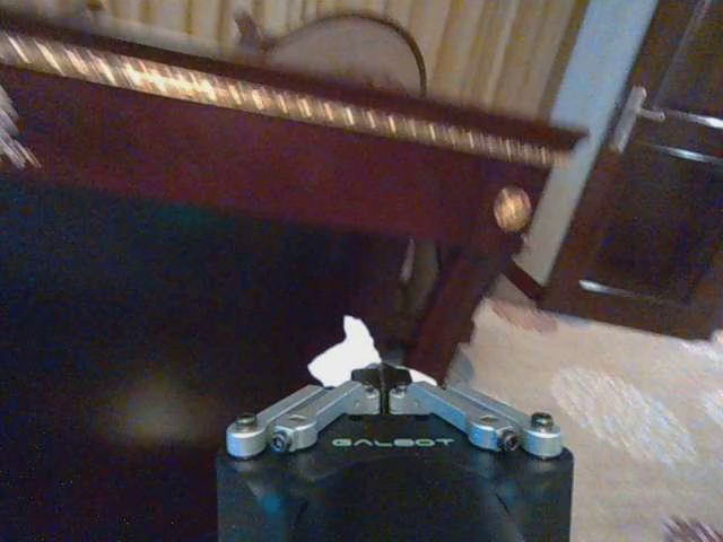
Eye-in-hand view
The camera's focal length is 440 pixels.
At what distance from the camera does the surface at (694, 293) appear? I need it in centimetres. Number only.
192.3
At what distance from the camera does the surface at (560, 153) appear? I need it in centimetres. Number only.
52.4
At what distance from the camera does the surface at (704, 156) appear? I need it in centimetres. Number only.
169.6
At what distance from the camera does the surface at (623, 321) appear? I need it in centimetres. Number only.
197.3
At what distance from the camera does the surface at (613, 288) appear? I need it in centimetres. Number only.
191.8
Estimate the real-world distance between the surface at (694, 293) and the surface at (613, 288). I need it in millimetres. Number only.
358
